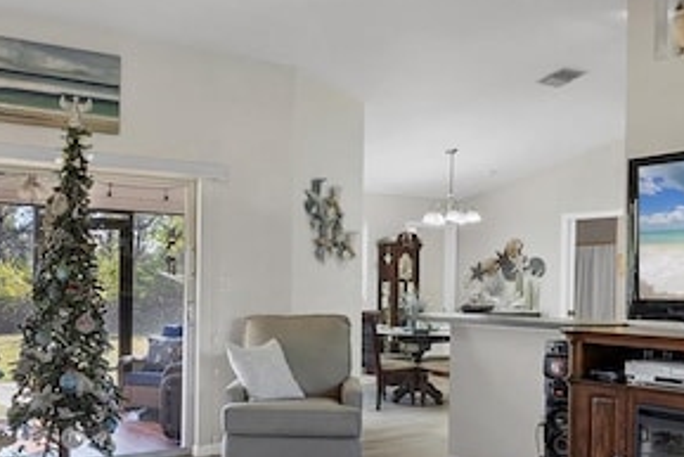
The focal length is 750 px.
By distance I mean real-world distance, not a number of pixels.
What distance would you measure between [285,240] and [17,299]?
2056mm

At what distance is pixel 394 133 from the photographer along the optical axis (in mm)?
7667

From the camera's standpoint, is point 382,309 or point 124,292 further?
point 382,309

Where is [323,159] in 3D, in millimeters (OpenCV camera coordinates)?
(-180, -536, 6119)

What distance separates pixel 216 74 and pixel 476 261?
6.32 m

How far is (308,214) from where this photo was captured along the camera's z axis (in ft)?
19.6

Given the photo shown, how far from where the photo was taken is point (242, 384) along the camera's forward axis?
4.78 metres

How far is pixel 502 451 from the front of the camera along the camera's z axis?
484cm

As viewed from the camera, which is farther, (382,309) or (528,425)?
(382,309)

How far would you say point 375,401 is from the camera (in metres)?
7.90

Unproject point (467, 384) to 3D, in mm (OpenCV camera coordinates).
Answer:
(803, 1044, 5064)

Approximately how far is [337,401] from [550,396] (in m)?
1.31

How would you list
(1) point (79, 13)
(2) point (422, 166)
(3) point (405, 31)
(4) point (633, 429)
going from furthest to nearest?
1. (2) point (422, 166)
2. (3) point (405, 31)
3. (1) point (79, 13)
4. (4) point (633, 429)

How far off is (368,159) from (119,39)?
4.04m

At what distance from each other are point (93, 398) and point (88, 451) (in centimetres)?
90

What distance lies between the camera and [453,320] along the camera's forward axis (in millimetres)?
5065

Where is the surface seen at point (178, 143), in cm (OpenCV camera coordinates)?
(-114, -59, 514)

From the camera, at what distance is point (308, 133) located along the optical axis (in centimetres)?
601

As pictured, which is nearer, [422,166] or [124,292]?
[124,292]

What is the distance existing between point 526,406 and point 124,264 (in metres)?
2.81

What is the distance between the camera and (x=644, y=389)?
3607mm

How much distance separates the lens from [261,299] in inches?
219

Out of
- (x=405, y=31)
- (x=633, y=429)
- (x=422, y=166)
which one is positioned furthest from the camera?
(x=422, y=166)
